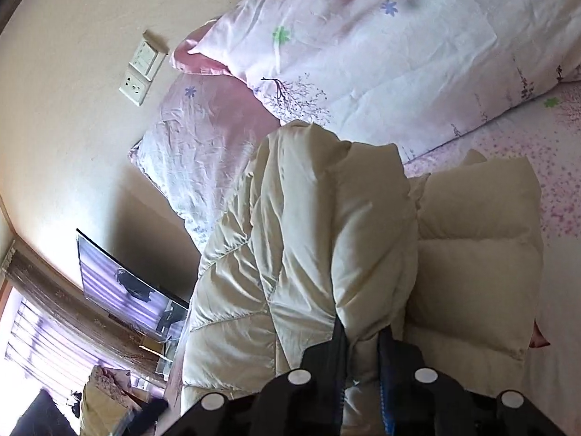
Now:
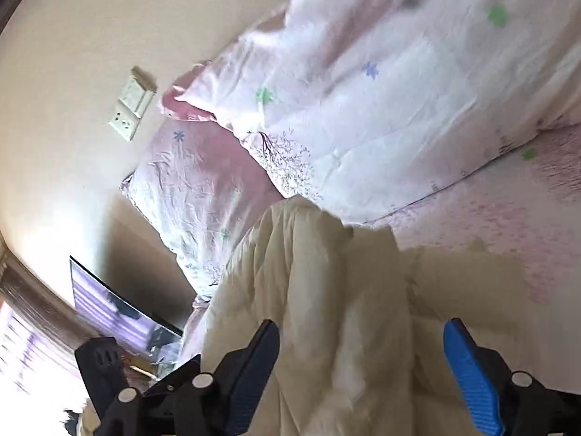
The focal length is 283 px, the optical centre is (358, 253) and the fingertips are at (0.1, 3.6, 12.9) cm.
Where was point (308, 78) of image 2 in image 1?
[326, 15]
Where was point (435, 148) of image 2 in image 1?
[455, 87]
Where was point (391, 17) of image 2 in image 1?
out of view
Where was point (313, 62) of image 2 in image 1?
[333, 0]
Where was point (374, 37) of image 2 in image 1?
out of view
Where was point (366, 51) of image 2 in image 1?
out of view
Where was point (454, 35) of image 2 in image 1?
out of view
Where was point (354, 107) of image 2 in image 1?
[373, 45]
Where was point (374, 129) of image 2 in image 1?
[394, 67]
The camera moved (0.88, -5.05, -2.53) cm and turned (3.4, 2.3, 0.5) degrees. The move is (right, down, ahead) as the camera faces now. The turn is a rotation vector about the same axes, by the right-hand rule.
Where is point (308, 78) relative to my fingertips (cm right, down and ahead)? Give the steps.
In image 1: (326, 15)
Lens distortion: too large to triangulate
Depth ≈ 25.6 cm
Right of the camera ≈ -5.4 cm
Down from the camera ≈ -18.6 cm
From the fingertips = (right, down, depth) - fingertips = (-5.4, -18.6, 25.6) - (0.1, 3.6, 12.9) = (-5.5, -22.2, 12.7) cm
Would closing now pinch that exact spot? no
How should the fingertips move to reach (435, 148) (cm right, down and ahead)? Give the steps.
In image 1: (455, 87)
Lens distortion: too large to triangulate
Depth ≈ 31.7 cm
Right of the camera ≈ 9.2 cm
Down from the camera ≈ -12.6 cm
From the fingertips = (right, down, depth) - fingertips = (9.2, -12.6, 31.7) - (0.1, 3.6, 12.9) = (9.1, -16.2, 18.8) cm
Would closing now pinch that exact spot? no
